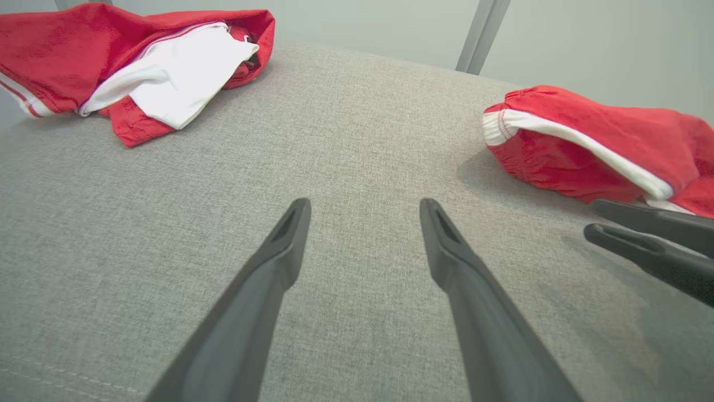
Please report the distance between the lens and point 357,132.

10 inches

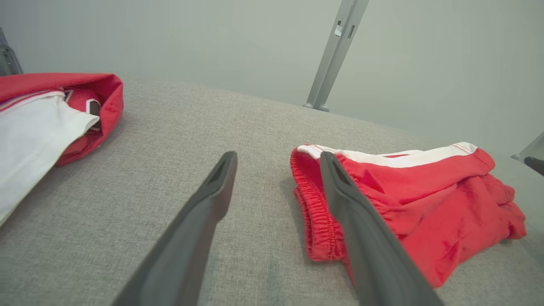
Please report the distance between the lens and point 475,140.

33 inches

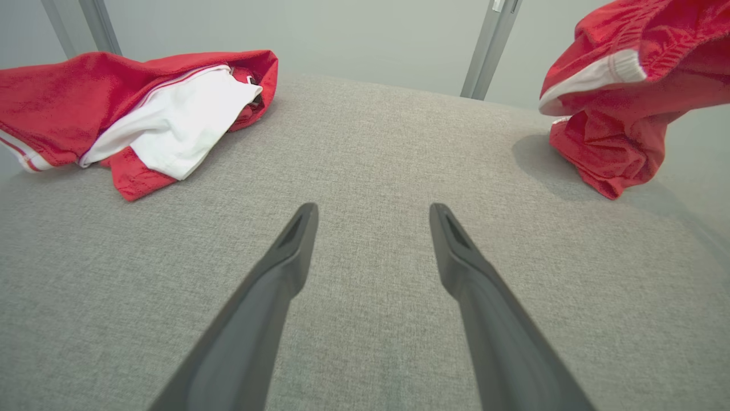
Please report the distance between the lens and point 401,358.

6 inches

